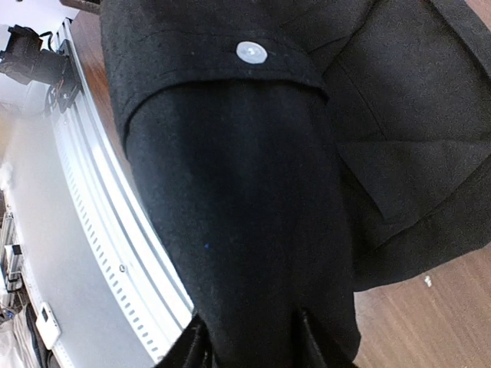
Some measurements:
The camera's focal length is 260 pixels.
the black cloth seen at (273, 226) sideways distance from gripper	Right 6 mm.
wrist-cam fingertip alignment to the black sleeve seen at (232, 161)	Left 7 mm, up 61 mm.
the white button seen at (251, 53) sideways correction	Left 1 mm.
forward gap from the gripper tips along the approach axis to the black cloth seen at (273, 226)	6 mm.
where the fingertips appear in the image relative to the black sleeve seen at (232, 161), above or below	Below.
